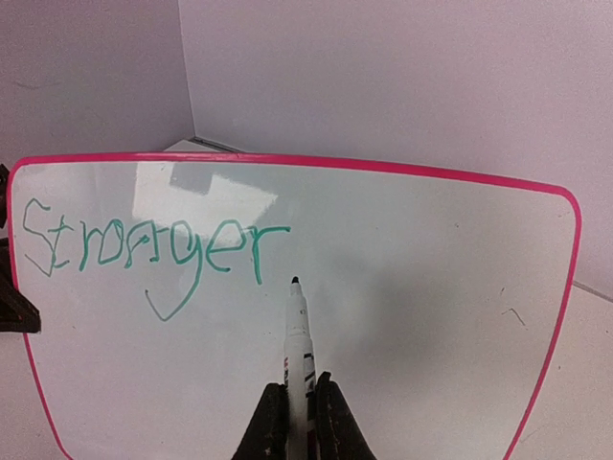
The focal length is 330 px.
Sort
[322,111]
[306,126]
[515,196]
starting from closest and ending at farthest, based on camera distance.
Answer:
[515,196] → [322,111] → [306,126]

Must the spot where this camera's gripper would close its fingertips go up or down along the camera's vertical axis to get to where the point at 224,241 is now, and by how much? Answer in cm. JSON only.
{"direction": "up", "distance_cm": 4.5}

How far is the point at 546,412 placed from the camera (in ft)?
0.931

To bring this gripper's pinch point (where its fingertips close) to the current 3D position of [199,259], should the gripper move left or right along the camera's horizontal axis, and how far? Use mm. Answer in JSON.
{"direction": "left", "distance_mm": 59}

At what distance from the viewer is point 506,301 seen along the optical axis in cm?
17.7

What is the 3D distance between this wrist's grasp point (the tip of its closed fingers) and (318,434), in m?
0.027

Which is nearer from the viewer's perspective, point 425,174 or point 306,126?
point 425,174

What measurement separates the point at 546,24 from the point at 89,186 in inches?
20.51

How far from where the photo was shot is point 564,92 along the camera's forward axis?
12.60 inches

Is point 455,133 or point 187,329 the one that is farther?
point 455,133

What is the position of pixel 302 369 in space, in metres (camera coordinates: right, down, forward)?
(0.001, 0.042, 0.093)

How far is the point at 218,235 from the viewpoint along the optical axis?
0.590 ft

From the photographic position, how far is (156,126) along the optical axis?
28.73 inches

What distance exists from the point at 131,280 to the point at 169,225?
1.76 inches

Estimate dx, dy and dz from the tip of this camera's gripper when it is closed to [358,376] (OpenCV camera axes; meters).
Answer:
(0.033, 0.037, 0.090)

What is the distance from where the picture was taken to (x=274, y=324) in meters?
0.184

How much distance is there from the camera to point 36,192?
7.18 inches

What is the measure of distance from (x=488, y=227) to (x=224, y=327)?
16.7 cm

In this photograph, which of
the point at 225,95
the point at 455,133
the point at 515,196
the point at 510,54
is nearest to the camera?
the point at 515,196

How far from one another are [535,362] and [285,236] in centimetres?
19.8

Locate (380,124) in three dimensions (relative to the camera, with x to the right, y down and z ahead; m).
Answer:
(0.138, -0.181, 0.532)

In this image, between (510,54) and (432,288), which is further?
(510,54)

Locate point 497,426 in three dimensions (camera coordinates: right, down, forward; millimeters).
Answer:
(148, 147, 187)

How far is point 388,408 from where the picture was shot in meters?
0.186

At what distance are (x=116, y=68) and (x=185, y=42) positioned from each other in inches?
7.28

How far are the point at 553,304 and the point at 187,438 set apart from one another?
274 mm

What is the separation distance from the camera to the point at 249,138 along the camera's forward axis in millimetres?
739
